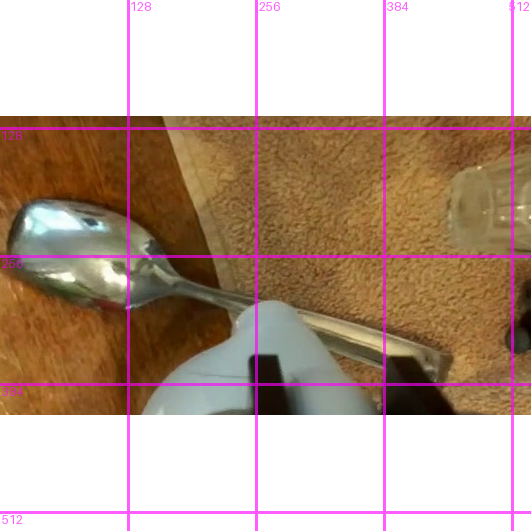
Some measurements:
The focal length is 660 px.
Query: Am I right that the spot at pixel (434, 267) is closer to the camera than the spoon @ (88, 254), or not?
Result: no
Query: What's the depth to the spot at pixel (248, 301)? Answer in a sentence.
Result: Measured from the camera, the spot at pixel (248, 301) is 28.1 centimetres away.
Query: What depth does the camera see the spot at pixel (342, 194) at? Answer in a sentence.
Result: Measured from the camera, the spot at pixel (342, 194) is 29.2 centimetres away.
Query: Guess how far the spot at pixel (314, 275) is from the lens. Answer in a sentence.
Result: The spot at pixel (314, 275) lies at roughly 29.1 centimetres from the camera.
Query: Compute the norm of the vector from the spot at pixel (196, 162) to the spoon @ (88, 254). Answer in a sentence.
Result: The actual distance between the spot at pixel (196, 162) and the spoon @ (88, 254) is close to 5.8 centimetres.
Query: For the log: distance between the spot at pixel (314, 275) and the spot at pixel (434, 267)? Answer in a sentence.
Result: The estimated distance from the spot at pixel (434, 267) to the spot at pixel (314, 275) is 5.9 centimetres.
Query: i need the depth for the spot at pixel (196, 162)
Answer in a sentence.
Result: Judging by eye, the spot at pixel (196, 162) is 27.2 centimetres from the camera.
